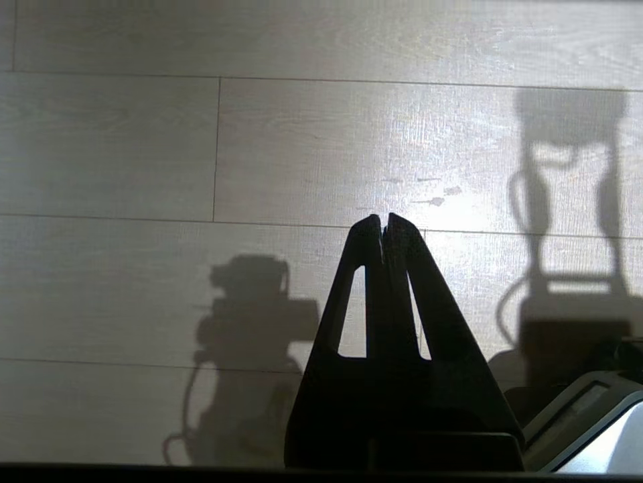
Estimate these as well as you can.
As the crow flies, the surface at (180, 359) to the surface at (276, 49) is 17.2 in.
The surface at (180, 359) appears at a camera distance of 23.4 in.
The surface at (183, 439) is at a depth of 23.3 in.
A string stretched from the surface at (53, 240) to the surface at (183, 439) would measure 12.8 in.
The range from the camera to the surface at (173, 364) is 23.5 in.
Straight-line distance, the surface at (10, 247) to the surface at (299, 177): 16.2 in.
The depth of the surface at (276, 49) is 23.4 in.
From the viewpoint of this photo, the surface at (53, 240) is 24.2 in away.
